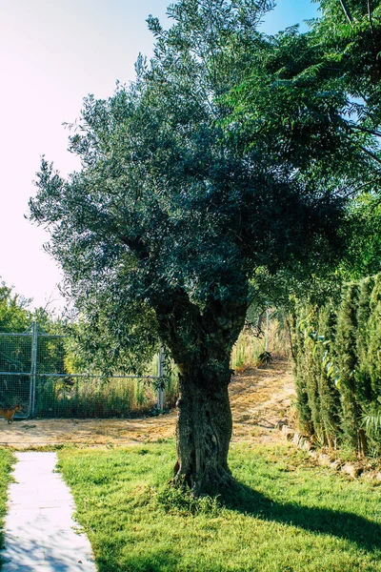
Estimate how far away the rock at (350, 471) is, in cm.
702.3
